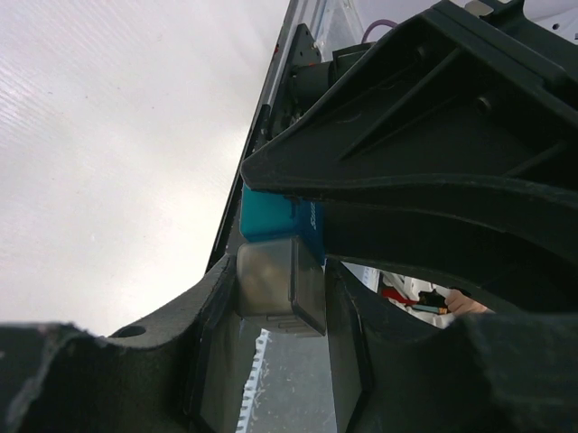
[request] Depth to the spot at pixel x=121, y=400, please.
[reply] 0.044m.
[request] How far is the spot at pixel x=121, y=400 away from the spot at pixel x=361, y=18?
[reply] 0.828m.
[request] From where this photo was taken, how far away is the spot at pixel x=66, y=110?
[reply] 0.240m.
[request] I'd like to know the distance between the spot at pixel x=405, y=130 and the spot at pixel x=66, y=110.
[reply] 0.234m.
